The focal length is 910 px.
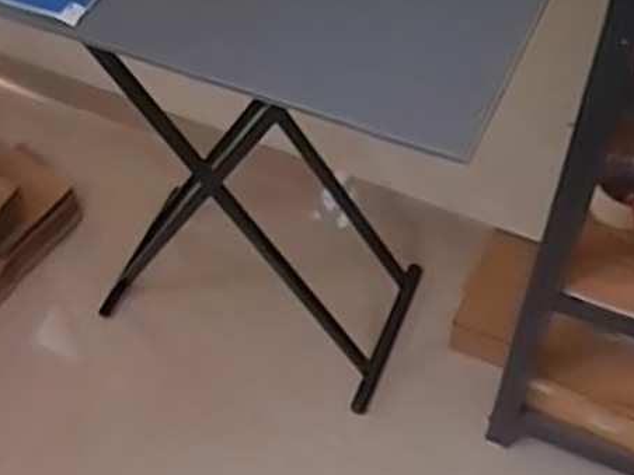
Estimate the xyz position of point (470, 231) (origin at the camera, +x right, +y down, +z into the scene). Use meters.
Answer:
(0.247, -0.011, 1.482)

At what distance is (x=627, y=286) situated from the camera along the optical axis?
3.446ft

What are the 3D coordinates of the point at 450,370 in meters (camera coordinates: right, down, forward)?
(0.211, 0.209, 1.471)

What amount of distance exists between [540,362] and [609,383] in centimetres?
9.1

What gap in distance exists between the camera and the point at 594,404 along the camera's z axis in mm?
1263

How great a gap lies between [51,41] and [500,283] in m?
1.030

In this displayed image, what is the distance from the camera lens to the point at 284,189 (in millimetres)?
1648

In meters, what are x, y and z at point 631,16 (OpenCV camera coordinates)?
(0.251, -0.178, 0.729)

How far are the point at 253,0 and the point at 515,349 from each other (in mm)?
617

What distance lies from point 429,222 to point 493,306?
0.598 feet

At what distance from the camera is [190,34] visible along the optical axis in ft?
2.778

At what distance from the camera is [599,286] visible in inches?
41.46

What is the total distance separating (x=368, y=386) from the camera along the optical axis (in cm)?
147.4

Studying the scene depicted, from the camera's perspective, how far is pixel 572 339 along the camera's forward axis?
126.6 centimetres

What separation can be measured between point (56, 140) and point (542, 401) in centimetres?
105.9

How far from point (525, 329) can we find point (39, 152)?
105.9cm

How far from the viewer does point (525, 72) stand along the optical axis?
1.330m

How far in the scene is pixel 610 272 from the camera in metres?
1.058
